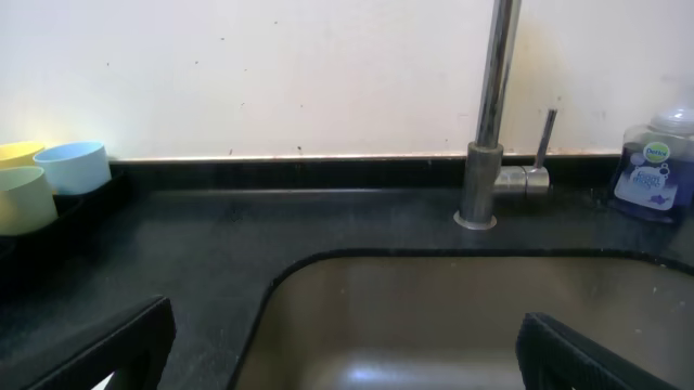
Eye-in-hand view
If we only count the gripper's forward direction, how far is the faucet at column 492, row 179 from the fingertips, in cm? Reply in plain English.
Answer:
To be level with the faucet at column 492, row 179, the gripper must still advance 28.2 centimeters.
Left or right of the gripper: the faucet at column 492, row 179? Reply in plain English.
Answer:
The faucet at column 492, row 179 is positioned to the gripper's right.
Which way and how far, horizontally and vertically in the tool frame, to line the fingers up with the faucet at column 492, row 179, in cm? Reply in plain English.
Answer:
In the gripper's own frame, pointing the fingers straight at the faucet at column 492, row 179 calls for a shift of 15.4 centimeters right and 8.7 centimeters down.
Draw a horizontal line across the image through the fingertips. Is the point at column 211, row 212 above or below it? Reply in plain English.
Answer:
In the image, the point at column 211, row 212 is above the fingertips.
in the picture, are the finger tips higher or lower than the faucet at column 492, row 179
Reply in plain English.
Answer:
In the picture, the finger tips appear lower than the faucet at column 492, row 179.
